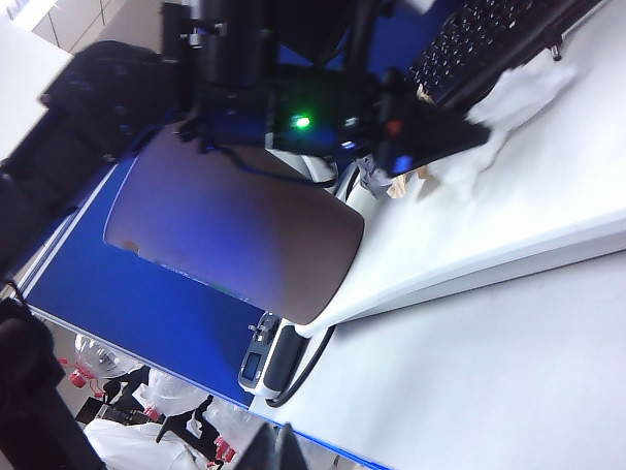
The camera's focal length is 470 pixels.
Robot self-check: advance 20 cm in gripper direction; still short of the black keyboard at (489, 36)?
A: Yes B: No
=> A
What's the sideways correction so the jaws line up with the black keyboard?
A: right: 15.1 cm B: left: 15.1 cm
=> A
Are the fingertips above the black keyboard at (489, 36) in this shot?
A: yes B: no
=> B
